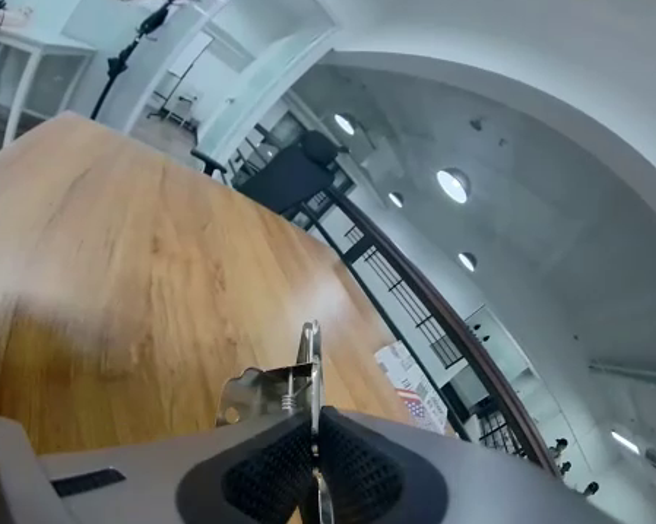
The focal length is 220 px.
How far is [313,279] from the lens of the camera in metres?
0.602

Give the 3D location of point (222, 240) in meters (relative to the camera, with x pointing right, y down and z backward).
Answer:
(-0.196, -0.045, -0.397)

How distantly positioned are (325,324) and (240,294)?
205 mm

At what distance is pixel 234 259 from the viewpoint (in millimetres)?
381

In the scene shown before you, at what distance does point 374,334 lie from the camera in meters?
0.646

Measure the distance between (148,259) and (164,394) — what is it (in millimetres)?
170

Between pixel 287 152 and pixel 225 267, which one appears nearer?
pixel 225 267

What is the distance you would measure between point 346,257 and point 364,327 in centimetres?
63.1

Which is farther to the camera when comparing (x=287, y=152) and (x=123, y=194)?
(x=287, y=152)

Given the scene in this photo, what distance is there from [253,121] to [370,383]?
2985 millimetres

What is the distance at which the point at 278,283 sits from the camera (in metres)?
0.435

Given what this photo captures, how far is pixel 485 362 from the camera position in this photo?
671mm

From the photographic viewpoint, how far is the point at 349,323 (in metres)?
0.568

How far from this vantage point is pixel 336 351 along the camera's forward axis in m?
0.412

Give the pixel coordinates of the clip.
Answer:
(288, 386)

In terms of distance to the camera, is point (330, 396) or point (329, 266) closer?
point (330, 396)

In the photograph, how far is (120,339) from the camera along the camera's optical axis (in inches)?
5.52

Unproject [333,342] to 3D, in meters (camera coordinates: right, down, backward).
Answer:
(0.013, 0.163, -0.431)
